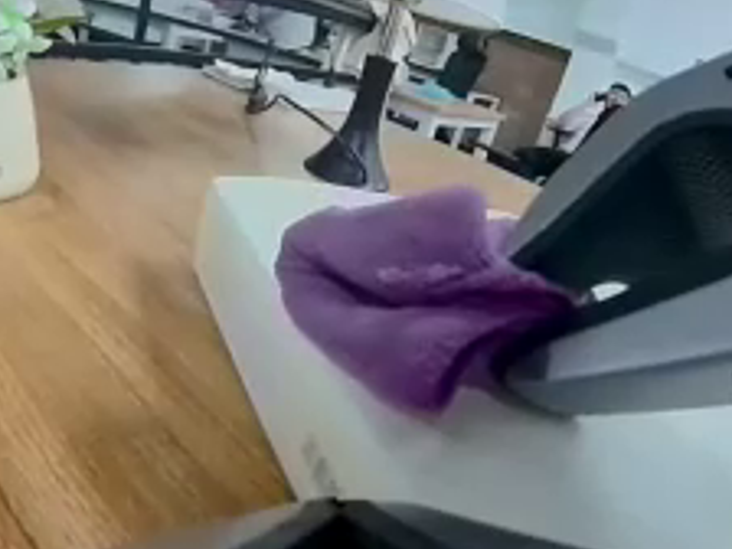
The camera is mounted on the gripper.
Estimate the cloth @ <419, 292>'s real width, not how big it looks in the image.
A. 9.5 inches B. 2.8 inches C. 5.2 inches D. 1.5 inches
B
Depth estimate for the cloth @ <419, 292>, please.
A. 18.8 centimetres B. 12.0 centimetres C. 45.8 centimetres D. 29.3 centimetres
B
